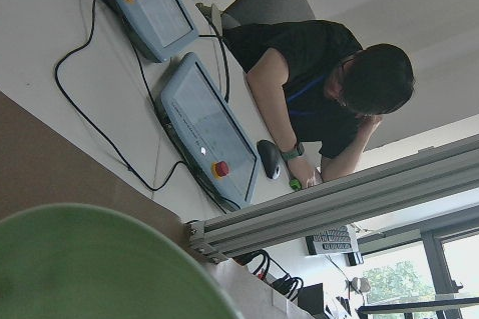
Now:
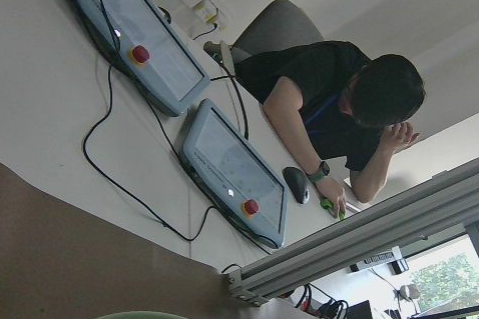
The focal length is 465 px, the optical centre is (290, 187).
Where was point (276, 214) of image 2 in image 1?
[245, 182]
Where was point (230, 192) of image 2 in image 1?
[203, 150]
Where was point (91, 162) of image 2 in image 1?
[61, 89]
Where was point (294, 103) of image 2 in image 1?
[278, 77]
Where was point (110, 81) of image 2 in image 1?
[94, 12]
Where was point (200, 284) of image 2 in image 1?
[160, 230]
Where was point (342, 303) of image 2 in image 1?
[297, 280]
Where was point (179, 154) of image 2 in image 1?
[156, 101]
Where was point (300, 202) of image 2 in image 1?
[269, 177]
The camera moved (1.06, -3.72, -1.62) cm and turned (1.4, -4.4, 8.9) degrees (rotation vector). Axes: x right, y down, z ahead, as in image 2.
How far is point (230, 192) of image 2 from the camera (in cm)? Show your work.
Match in image 1: (203, 150)
Lens distortion: small
Without the rotation = (203, 150) rotated by (-1.4, 4.4, -8.9) degrees = (236, 173)
Shift in y = 173 - 192 = -19 px
Pixels from centre = 173 - 187 = -14 px
Depth = (focal length · move down - pixels from centre · move ahead) / shift = (465 · (-3.72) - (-14) · (-1.62)) / (-19) = (-1729.8 - 22.68) / (-19) = -1752.48 / (-19) = 92.2 cm
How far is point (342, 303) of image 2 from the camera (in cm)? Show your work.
Match in image 1: (297, 280)
Lens distortion: small
Without the rotation = (297, 280) rotated by (-1.4, 4.4, -8.9) degrees = (348, 287)
Shift in y = 287 - 303 = -16 px
Pixels from centre = 287 - 187 = 100 px
Depth = (focal length · move down - pixels from centre · move ahead) / shift = (465 · (-3.72) - 100 · (-1.62)) / (-16) = (-1729.8 - (-162)) / (-16) = -1567.8 / (-16) = 98.0 cm
